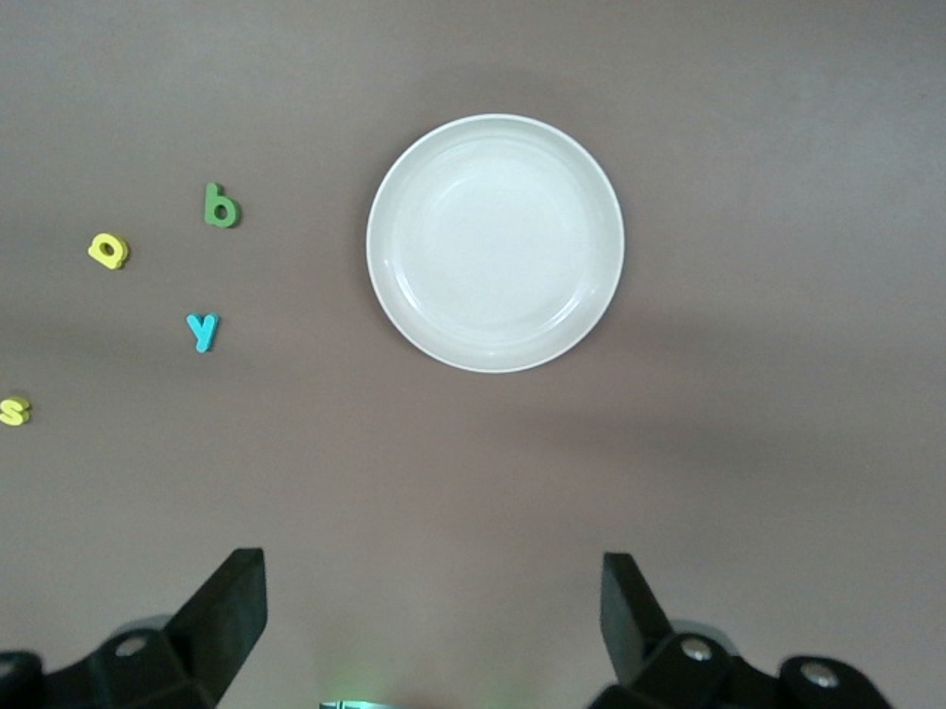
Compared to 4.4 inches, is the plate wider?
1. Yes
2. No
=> 1.
